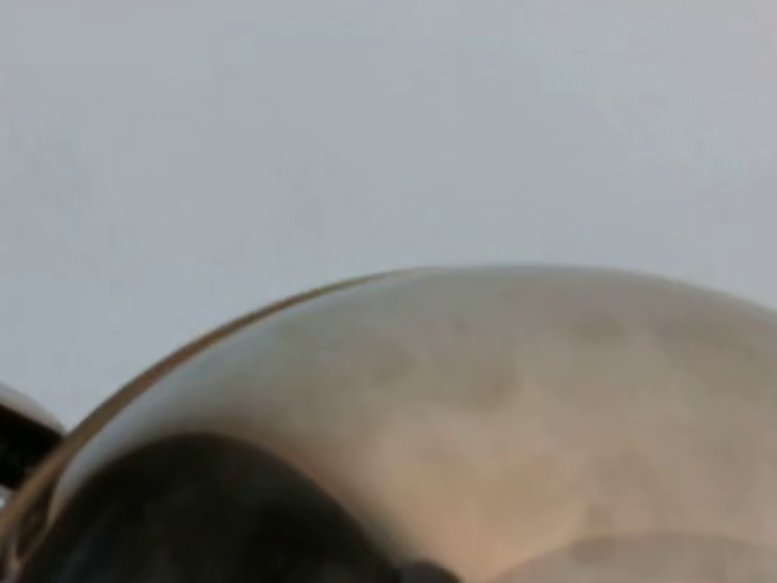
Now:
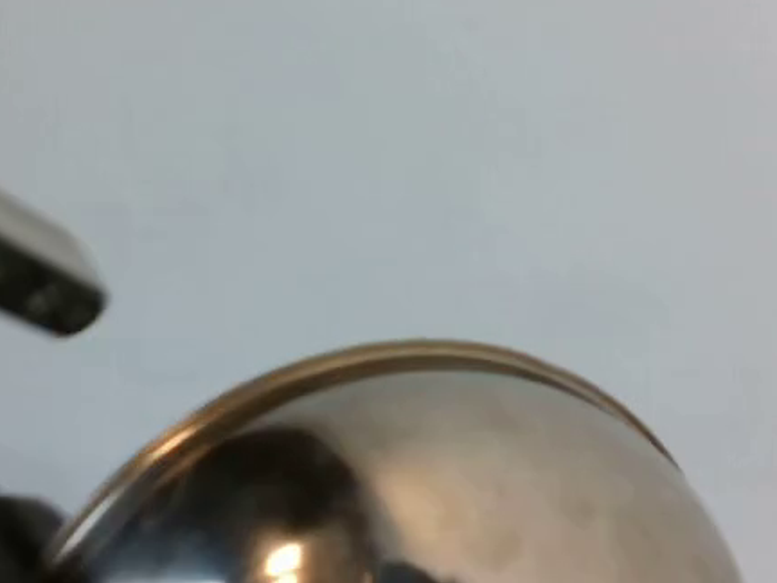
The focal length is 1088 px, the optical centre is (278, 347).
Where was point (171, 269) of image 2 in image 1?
[1, 304]
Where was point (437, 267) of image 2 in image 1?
[244, 212]
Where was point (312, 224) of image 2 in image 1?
[113, 211]
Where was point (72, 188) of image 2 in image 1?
out of view
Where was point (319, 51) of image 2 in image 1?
[52, 35]
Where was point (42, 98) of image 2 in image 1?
out of view
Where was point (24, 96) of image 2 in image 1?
out of view
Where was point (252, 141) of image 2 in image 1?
[26, 148]
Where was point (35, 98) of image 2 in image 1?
out of view
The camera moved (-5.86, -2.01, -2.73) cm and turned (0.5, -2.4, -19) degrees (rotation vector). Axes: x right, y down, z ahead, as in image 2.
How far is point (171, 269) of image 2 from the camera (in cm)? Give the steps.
Match in image 1: (1, 304)
Lens distortion: small
Corrected for the turn = (1, 304) rotated by (-0.5, 2.4, 19) degrees = (76, 234)
Shift in x = 76 - 171 = -95 px
Pixels from centre = 76 - 278 = -202 px
Depth = (focal length × move right - pixels from centre × move ahead) / shift = (1088 × (-5.86) - (-202) × (-2.73)) / (-95) = (-6375.68 - 551.46) / (-95) = -6927.14 / (-95) = 72.9 cm
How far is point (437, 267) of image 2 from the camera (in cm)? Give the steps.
Match in image 1: (244, 212)
Lens distortion: small
Corrected for the turn = (244, 212) rotated by (-0.5, 2.4, 19) degrees = (333, 225)
Shift in x = 333 - 437 = -104 px
Pixels from centre = 333 - 278 = 55 px
Depth = (focal length × move right - pixels from centre × move ahead) / shift = (1088 × (-5.86) - 55 × (-2.73)) / (-104) = (-6375.68 - (-150.15)) / (-104) = -6225.53 / (-104) = 59.9 cm
